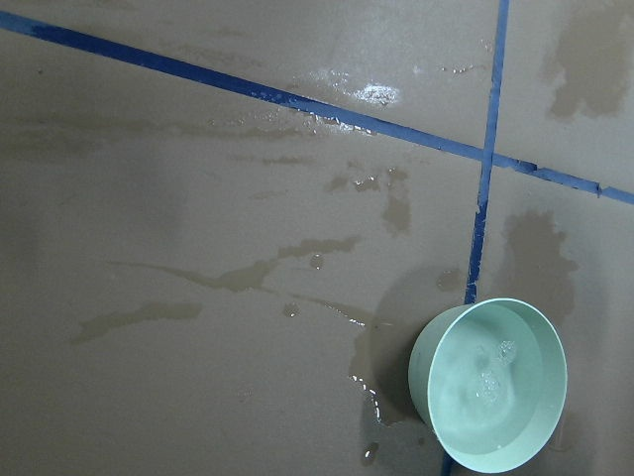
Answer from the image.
Pixel <210, 380> has a depth from the camera of 29.3 centimeters.
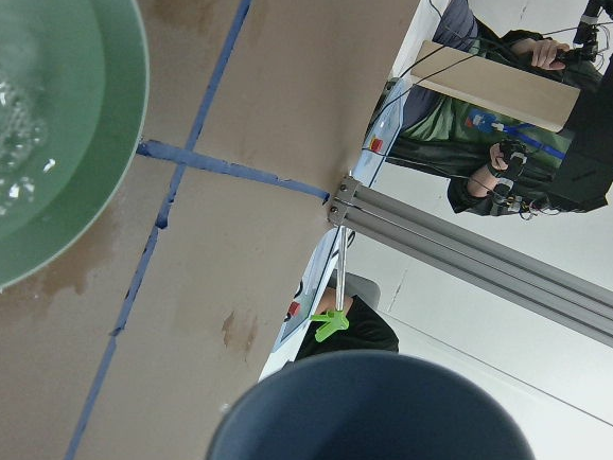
Pixel <191, 280> has a depth from the camera of 39.6 centimeters.
